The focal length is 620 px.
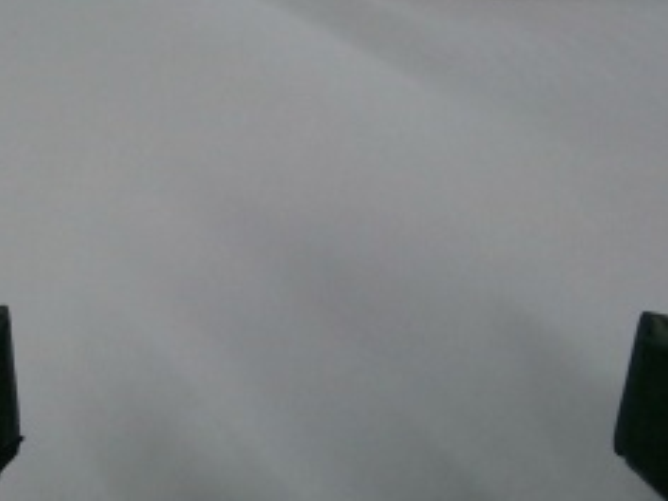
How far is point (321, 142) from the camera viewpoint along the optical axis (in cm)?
18.6

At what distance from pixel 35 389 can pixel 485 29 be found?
18.2 cm

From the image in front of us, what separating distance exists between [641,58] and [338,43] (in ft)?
0.312

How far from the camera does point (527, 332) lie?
0.477 feet

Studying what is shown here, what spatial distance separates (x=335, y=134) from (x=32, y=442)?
0.391 ft

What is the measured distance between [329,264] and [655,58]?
0.129 metres

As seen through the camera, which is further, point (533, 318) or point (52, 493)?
point (533, 318)

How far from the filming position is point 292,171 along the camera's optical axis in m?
0.179

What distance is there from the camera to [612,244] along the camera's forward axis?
0.161m

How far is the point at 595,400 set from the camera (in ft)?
0.443

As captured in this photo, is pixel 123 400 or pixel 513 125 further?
pixel 513 125

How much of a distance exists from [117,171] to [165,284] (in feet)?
0.157

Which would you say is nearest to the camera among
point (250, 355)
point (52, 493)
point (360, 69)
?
point (52, 493)

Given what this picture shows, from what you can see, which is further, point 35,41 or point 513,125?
point 35,41

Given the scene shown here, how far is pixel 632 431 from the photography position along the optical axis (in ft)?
0.297

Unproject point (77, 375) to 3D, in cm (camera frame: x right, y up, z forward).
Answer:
(-6.0, -2.9, 13.7)

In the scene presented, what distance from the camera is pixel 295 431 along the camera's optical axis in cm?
12.9

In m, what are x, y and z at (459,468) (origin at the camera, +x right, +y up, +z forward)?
(0.025, -0.044, 0.125)

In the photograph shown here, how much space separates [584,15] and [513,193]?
0.090 m

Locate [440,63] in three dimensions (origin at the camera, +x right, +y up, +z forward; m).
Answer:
(0.033, 0.061, 0.209)

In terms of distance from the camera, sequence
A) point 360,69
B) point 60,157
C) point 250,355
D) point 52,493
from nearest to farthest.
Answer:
1. point 52,493
2. point 250,355
3. point 60,157
4. point 360,69

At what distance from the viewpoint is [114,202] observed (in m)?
0.172

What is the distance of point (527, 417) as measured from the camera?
0.132m
